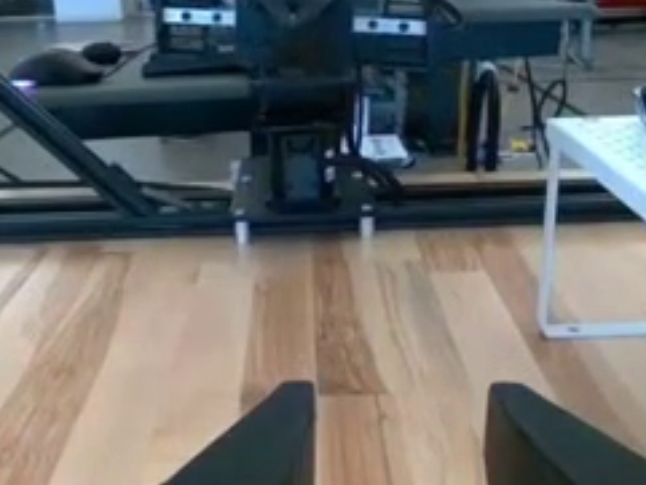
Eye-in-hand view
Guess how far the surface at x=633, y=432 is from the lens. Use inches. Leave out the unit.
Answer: 17.3
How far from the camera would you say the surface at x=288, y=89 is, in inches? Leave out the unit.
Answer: 28.0
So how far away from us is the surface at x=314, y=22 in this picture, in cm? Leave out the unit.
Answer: 54.8
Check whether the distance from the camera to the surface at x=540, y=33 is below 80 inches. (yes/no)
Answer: yes
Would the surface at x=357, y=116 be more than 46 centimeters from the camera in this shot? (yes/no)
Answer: yes
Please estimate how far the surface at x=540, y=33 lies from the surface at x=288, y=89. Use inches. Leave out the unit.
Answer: 22.3
